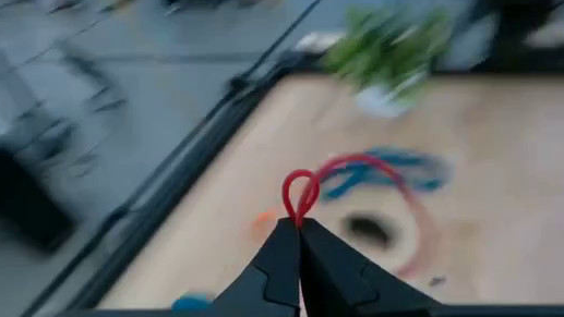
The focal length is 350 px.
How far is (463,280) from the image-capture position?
313 millimetres

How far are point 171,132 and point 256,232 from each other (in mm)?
2010

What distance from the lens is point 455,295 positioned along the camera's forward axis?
0.305m

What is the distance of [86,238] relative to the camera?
1676mm

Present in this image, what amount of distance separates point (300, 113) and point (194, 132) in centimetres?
171.7

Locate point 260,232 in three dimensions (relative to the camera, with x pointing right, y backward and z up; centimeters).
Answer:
(-2.6, -40.1, -8.5)

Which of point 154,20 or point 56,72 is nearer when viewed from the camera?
point 56,72

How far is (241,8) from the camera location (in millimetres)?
3939

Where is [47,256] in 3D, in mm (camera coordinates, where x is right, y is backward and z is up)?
(-1141, -1627, -477)

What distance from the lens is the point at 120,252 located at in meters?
0.400

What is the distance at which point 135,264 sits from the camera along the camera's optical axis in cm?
40.1

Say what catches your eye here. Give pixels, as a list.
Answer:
- red rubber band [301,191]

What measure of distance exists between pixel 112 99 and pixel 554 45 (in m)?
2.988

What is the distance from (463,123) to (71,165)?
2383mm

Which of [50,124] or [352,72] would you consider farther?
[50,124]

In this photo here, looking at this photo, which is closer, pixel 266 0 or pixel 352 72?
pixel 352 72

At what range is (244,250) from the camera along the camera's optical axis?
1.267 feet

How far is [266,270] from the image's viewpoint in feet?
0.233
